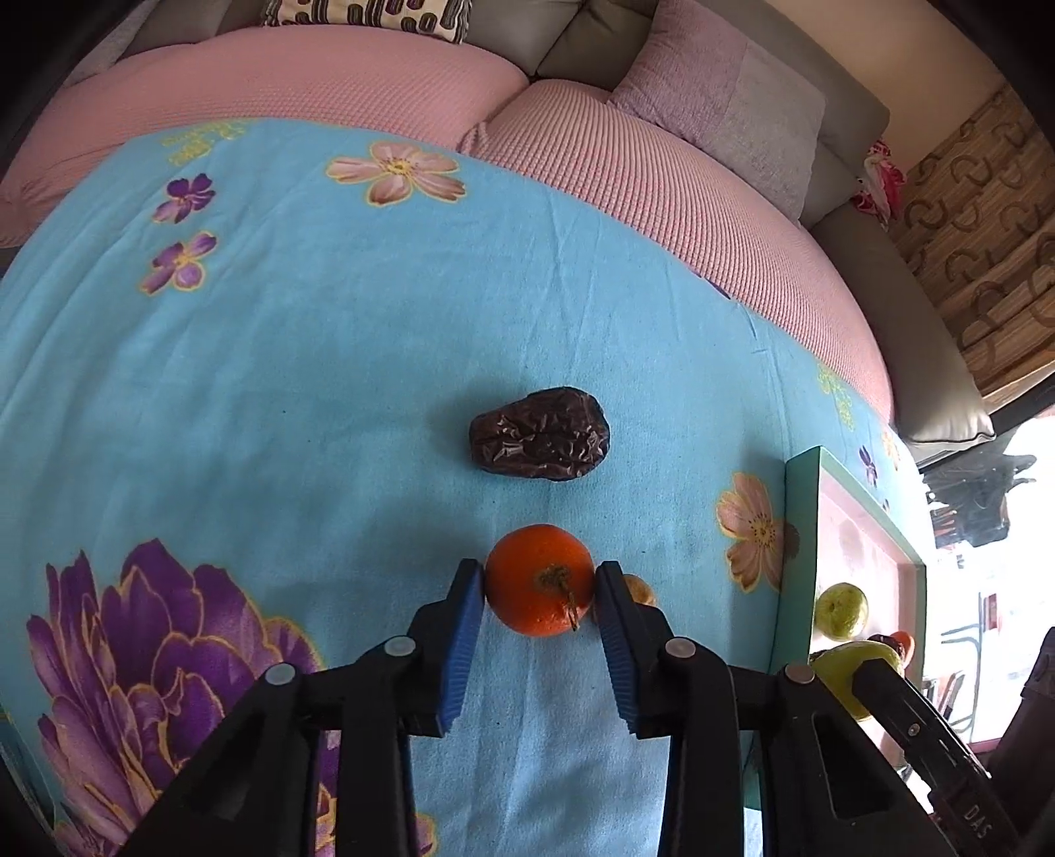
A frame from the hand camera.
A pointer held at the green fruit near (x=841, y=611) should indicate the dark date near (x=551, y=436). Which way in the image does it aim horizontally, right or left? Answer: left
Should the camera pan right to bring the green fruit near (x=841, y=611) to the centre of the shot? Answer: yes
